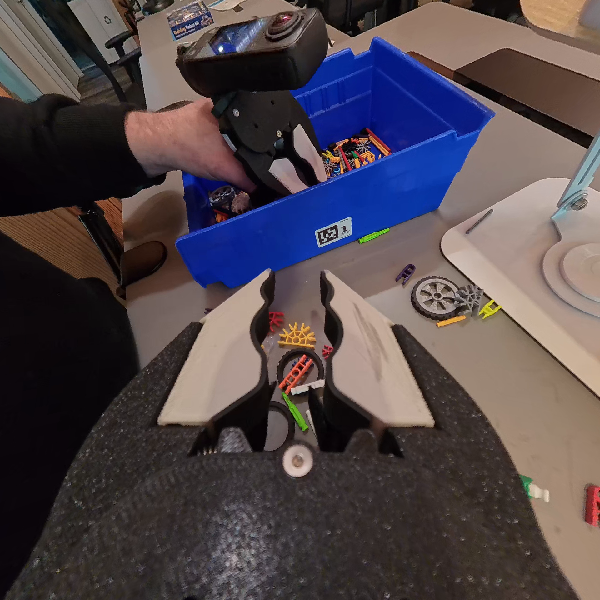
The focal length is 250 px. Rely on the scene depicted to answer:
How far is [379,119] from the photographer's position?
0.348 m

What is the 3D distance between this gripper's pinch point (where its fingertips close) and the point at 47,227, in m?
0.670

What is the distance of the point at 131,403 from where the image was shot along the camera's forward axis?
6.6cm

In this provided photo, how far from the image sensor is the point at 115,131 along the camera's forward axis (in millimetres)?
243

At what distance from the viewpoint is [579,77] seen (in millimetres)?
348

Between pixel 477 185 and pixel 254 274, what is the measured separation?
0.284 metres

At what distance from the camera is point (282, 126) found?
0.793 feet

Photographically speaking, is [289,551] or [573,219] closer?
[289,551]

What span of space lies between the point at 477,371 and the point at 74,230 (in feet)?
2.514

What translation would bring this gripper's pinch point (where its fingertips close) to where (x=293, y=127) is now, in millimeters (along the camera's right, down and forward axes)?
(-7, -158, 100)

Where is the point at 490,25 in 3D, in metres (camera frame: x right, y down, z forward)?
(0.349, -0.501, 0.460)

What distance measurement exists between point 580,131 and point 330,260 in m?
0.345

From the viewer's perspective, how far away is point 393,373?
7.6cm

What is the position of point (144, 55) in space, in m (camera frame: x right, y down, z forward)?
(-0.802, -1.259, 1.296)

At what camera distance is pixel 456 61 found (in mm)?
431

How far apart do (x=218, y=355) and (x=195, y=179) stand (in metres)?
0.342

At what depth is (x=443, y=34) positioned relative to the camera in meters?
0.482

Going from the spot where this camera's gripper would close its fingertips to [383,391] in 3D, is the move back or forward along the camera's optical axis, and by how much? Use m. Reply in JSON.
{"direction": "back", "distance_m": 0.082}

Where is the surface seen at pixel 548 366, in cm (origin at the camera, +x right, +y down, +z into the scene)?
(20.0, 5.4, 20.2)

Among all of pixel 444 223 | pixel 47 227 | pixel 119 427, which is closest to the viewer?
pixel 119 427

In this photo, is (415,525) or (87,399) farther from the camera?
(87,399)

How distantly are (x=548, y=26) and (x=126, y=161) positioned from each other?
345 mm

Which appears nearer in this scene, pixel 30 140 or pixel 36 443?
pixel 36 443

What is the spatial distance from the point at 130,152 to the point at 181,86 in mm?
856

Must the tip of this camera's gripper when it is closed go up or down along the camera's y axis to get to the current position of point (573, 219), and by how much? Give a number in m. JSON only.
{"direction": "up", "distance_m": 0.064}

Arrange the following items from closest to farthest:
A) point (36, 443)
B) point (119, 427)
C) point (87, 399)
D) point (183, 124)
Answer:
point (119, 427) < point (36, 443) < point (87, 399) < point (183, 124)

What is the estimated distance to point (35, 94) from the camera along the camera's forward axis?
116.03 inches
